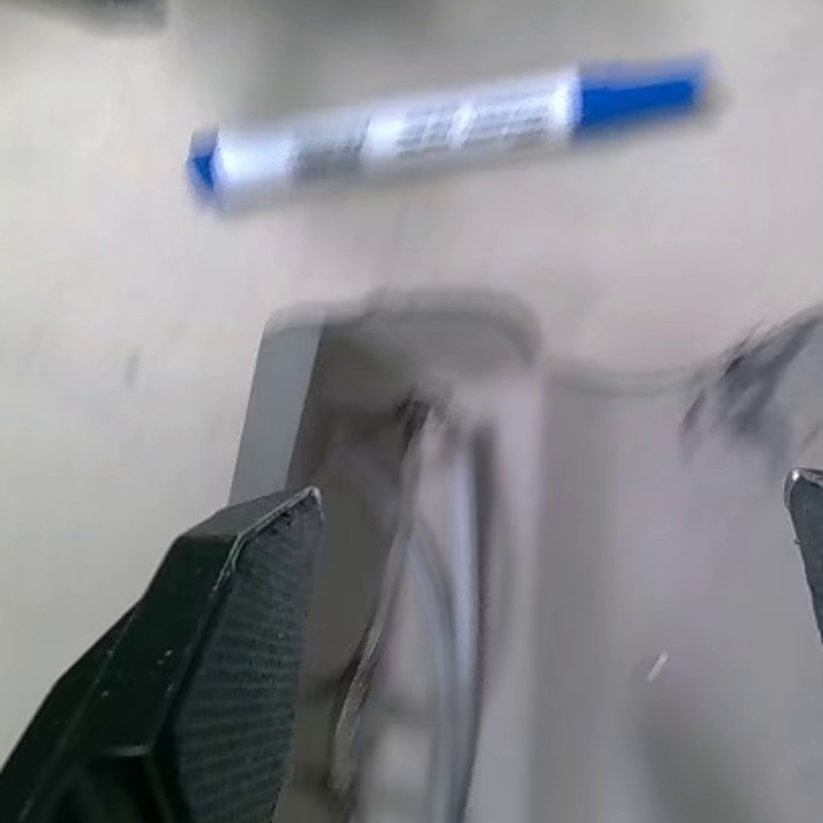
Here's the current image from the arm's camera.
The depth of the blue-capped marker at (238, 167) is 195 millimeters.
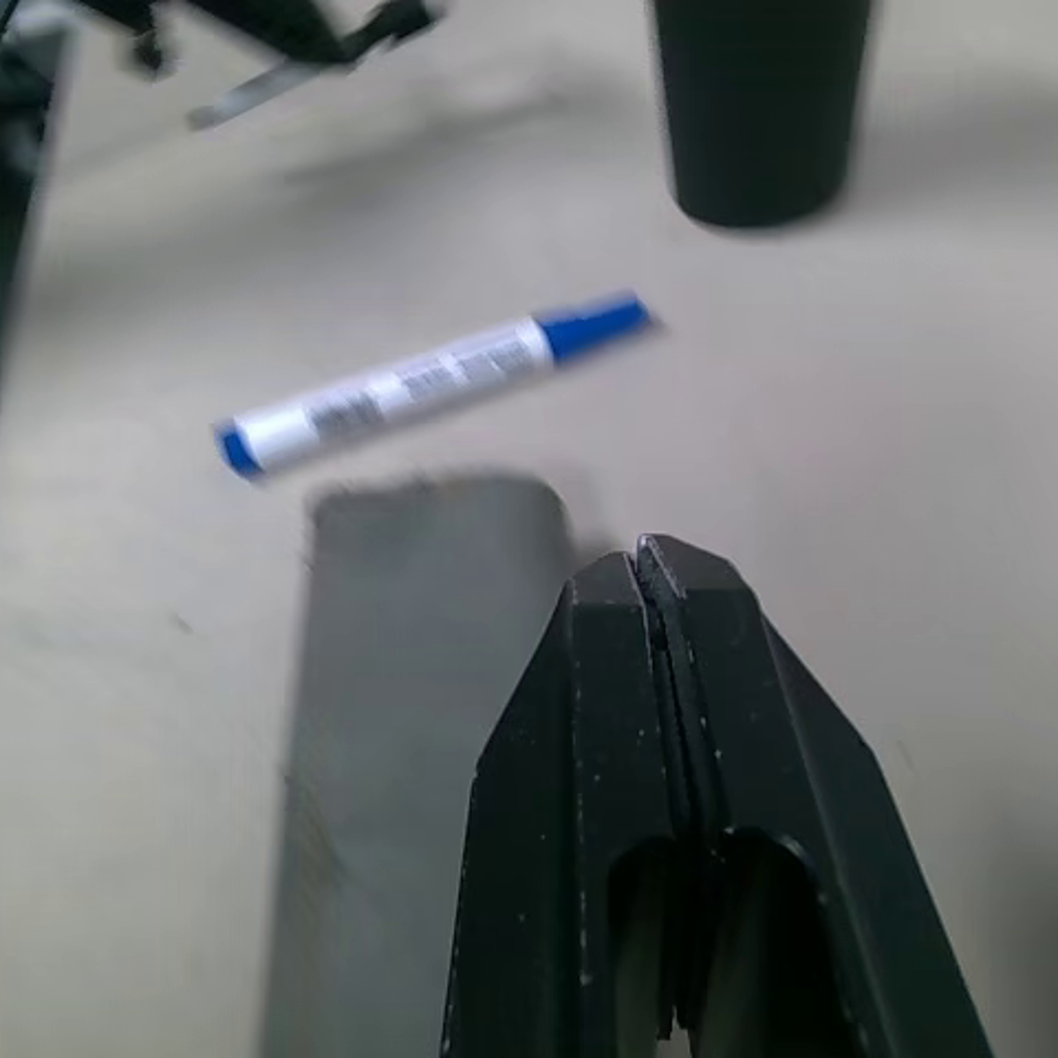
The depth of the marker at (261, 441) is 237 millimeters.
